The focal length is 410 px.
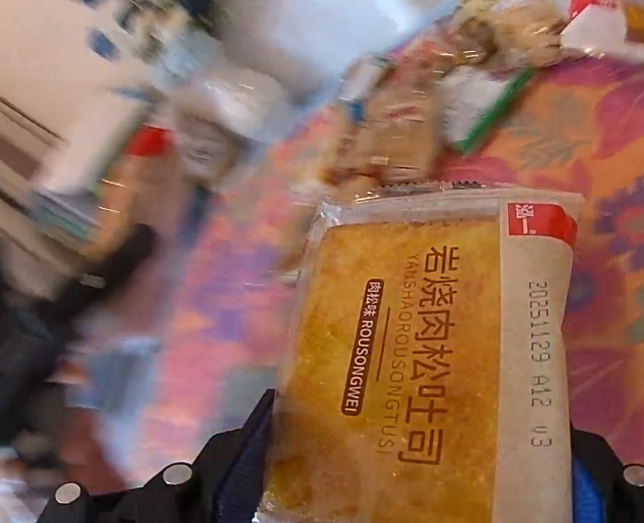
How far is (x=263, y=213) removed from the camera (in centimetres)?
43.9

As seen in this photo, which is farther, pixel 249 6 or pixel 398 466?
pixel 249 6

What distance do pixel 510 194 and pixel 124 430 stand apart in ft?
1.901

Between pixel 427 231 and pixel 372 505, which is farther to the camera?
pixel 427 231

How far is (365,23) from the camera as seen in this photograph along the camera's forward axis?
1.565ft

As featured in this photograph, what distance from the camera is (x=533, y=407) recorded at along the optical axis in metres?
0.078

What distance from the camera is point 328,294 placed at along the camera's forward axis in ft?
0.413

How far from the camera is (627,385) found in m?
0.104

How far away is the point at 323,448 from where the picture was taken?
0.320 ft

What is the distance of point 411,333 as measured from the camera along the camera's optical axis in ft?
0.340

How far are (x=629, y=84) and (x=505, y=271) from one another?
6.21 inches

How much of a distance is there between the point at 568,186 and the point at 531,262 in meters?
0.094

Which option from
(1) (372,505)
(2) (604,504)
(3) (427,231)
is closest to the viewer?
(2) (604,504)

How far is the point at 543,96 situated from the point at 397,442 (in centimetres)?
21.2

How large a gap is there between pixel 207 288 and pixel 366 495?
1.330 ft

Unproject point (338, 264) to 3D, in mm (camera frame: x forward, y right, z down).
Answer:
(130, 5, 1)

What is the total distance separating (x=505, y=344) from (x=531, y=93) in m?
0.191

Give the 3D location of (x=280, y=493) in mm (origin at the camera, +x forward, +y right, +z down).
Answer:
(96, -13, 60)

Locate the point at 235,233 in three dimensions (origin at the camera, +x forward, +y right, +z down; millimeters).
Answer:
(480, -103, -34)

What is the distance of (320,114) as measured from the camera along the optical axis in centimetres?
44.7

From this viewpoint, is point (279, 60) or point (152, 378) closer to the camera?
point (152, 378)

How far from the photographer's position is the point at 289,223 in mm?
371

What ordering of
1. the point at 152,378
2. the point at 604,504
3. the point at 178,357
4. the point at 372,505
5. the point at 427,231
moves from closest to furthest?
1. the point at 604,504
2. the point at 372,505
3. the point at 427,231
4. the point at 178,357
5. the point at 152,378
